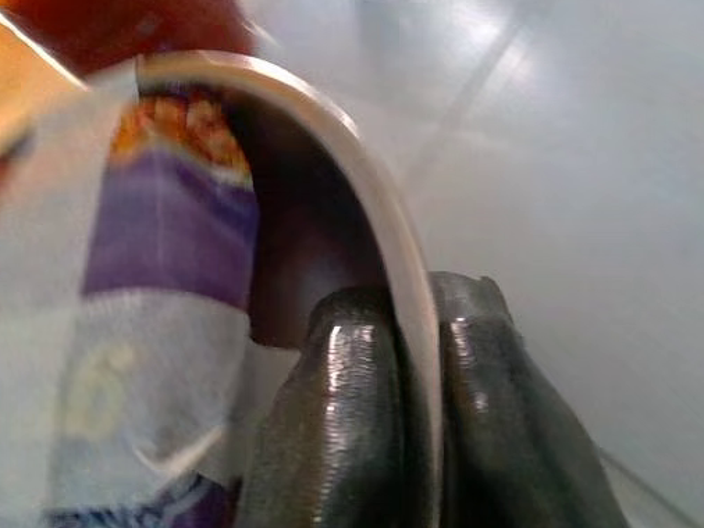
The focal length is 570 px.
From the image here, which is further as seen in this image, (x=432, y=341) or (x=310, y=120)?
(x=310, y=120)

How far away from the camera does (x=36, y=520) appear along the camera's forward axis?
0.280ft

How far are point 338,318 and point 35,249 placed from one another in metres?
0.068

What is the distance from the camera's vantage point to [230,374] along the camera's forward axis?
0.087 m

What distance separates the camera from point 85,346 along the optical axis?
93 mm

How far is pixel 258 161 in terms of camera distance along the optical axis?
11.7 centimetres

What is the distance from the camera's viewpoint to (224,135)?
110 millimetres

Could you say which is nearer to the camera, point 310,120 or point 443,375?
point 443,375

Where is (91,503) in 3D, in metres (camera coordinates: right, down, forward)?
(-0.038, 0.035, 0.082)

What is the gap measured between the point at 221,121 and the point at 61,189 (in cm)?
3.4

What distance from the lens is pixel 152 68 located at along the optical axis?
0.391ft

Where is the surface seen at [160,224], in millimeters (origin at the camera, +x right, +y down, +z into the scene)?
(-32, -7, 96)

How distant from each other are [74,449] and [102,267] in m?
0.030

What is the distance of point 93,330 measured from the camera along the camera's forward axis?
0.093 metres

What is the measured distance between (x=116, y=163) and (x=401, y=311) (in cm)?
6.5

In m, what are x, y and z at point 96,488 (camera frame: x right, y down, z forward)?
(-0.037, 0.033, 0.082)

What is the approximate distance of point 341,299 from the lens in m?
0.081

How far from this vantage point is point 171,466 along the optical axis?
0.080 meters

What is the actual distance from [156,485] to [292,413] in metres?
0.030

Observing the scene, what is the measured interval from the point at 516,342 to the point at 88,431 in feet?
0.213

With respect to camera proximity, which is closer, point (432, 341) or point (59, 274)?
point (432, 341)
